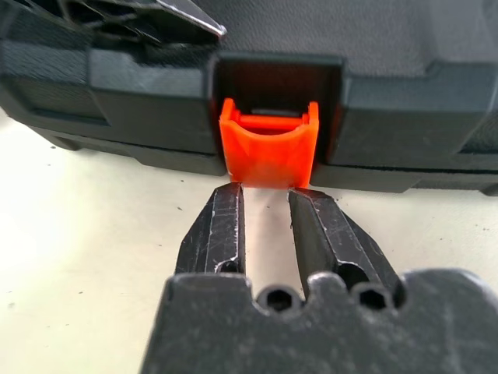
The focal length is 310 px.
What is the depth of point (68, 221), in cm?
13.0
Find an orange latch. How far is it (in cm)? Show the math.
Location: (269, 148)
Edges: (222, 142), (316, 145)
Size in the image = √((316 - 222)² + (145 - 142)²) = 94 px
Real size ≈ 2.6 cm
Depth = focal length × real size / size in the image = 310 × 2.6 / 94 = 8.6 cm
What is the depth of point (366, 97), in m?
0.078
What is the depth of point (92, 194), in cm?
13.5
